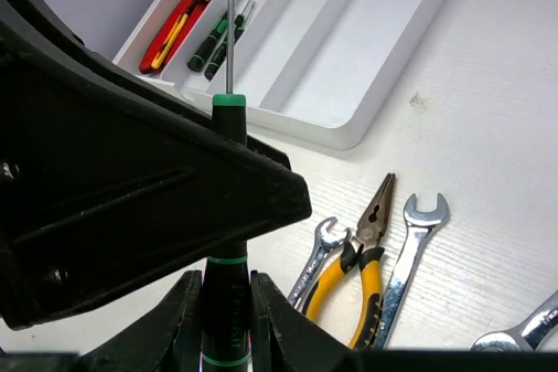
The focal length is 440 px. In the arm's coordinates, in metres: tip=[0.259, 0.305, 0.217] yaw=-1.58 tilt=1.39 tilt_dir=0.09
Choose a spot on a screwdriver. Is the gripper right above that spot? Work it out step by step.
Screwdriver: at (225, 295)
Where the gripper would land: (225, 282)
Gap right in the picture ≈ 0.005 m
Gap up in the picture ≈ -0.009 m
Picture right, in the arm's axes = (cos(yaw), sin(yaw)) = (cos(-1.58), sin(-1.58)) = (-0.009, -1.000)
Picture up, in the arm's axes = (-sin(yaw), cos(yaw)) = (1.000, -0.009)
Move = gap right · picture right + gap up · picture up = 0.005 · (-0.009, -1.000) + (-0.009) · (1.000, -0.009) = (-0.009, -0.005) m
Goal = tip + move = (0.259, 0.305) + (-0.009, -0.005) = (0.250, 0.300) m
Length of the move = √((-0.009)² + (-0.005)²) = 0.010 m
Lined up (within 0.02 m)? 0.010 < 0.02, so yes
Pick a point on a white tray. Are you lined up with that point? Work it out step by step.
White tray: at (337, 24)
Where the gripper would land: (225, 282)
Gap right in the picture ≈ 0.025 m
Gap up in the picture ≈ 0.360 m
Picture right, in the arm's axes = (cos(yaw), sin(yaw)) = (cos(-1.58), sin(-1.58)) = (-0.009, -1.000)
Picture up, in the arm's axes = (-sin(yaw), cos(yaw)) = (1.000, -0.009)
Move = gap right · picture right + gap up · picture up = 0.025 · (-0.009, -1.000) + 0.360 · (1.000, -0.009) = (0.360, -0.028) m
Goal = tip + move = (0.259, 0.305) + (0.360, -0.028) = (0.619, 0.277) m
Length of the move = √(0.360² + (-0.028)²) = 0.361 m
Lined up (within 0.02 m)? 0.361 ≥ 0.02, so no
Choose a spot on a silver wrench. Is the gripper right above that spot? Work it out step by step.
Silver wrench: at (421, 223)
Where the gripper would land: (225, 282)
Gap right in the picture ≈ 0.058 m
Gap up in the picture ≈ 0.109 m
Picture right, in the arm's axes = (cos(yaw), sin(yaw)) = (cos(-1.58), sin(-1.58)) = (-0.009, -1.000)
Picture up, in the arm's axes = (-sin(yaw), cos(yaw)) = (1.000, -0.009)
Move = gap right · picture right + gap up · picture up = 0.058 · (-0.009, -1.000) + 0.109 · (1.000, -0.009) = (0.108, -0.059) m
Goal = tip + move = (0.259, 0.305) + (0.108, -0.059) = (0.367, 0.246) m
Length of the move = √(0.108² + (-0.059)²) = 0.123 m
Lined up (within 0.02 m)? 0.123 ≥ 0.02, so no
